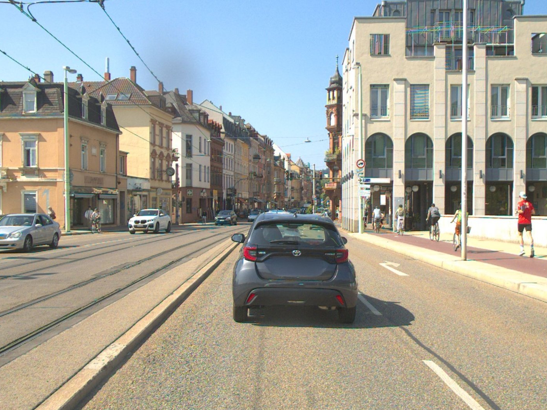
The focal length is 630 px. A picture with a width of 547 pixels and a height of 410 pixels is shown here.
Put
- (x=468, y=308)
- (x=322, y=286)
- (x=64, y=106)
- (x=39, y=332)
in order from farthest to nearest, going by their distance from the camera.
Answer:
(x=64, y=106)
(x=468, y=308)
(x=322, y=286)
(x=39, y=332)

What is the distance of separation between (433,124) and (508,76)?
6176 millimetres

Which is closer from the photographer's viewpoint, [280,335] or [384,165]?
[280,335]

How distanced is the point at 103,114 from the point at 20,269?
40649 millimetres

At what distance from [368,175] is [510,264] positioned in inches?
1153

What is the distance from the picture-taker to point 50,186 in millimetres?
47371

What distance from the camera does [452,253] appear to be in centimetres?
2059

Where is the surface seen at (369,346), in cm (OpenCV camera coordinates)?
(112, 157, 728)

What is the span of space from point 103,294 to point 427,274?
335 inches

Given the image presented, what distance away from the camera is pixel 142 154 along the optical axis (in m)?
66.9

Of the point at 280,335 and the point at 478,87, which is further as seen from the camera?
the point at 478,87

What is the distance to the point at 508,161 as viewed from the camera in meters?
44.8

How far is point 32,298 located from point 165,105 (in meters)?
63.6

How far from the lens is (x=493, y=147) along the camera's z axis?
4474 centimetres

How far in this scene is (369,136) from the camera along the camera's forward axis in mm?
44964

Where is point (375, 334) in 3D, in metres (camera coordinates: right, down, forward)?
(1.29, 1.57, 7.96)

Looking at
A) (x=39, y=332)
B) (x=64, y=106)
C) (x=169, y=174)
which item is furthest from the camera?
(x=169, y=174)

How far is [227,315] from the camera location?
368 inches

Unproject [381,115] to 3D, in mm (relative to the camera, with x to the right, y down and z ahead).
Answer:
(8770, -6853, 50765)

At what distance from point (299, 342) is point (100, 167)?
4901 cm

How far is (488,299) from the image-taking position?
37.8 feet

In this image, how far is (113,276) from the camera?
14.4 metres

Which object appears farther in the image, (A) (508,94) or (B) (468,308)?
(A) (508,94)
